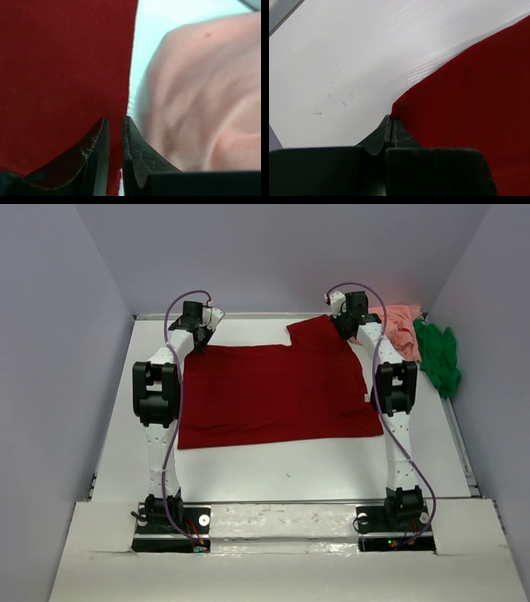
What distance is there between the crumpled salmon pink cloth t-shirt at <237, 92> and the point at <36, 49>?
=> 111 mm
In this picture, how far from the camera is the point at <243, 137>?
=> 150 mm
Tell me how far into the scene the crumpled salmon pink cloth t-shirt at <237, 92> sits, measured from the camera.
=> 143 mm
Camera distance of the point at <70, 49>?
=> 161 mm
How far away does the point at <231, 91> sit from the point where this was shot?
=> 144 mm
